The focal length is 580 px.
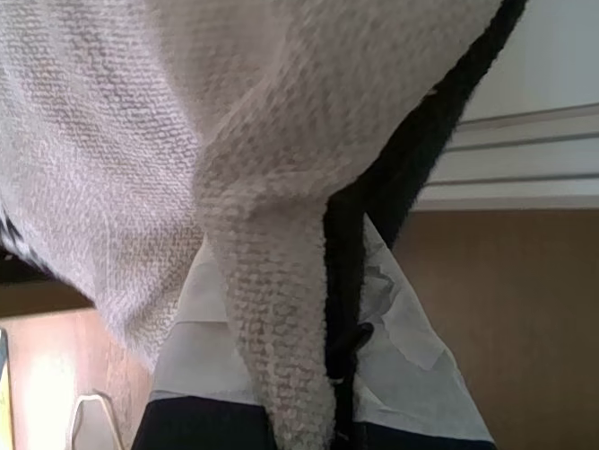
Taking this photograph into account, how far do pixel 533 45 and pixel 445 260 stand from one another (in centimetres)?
29.9

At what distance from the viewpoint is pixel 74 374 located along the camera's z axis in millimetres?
2388

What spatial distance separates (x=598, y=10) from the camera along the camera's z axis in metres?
0.62

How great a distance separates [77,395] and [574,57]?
2.28 metres

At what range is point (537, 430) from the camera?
747mm

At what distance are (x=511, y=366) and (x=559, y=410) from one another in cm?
7.2

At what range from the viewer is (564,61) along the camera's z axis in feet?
2.11

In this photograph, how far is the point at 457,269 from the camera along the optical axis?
816 mm

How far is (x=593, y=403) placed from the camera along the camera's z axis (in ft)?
2.30

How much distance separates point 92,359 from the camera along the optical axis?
2.24m

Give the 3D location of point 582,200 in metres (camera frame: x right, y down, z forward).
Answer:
(0.292, -0.025, 0.641)

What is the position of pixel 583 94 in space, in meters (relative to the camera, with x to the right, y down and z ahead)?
(0.287, -0.132, 0.631)

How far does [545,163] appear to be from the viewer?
660 mm

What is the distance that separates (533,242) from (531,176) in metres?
0.11

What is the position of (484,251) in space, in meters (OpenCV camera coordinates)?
(0.238, 0.036, 0.788)

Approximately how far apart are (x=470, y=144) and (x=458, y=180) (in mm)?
46

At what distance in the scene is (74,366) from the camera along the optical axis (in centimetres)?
239.2

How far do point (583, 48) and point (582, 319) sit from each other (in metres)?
0.30
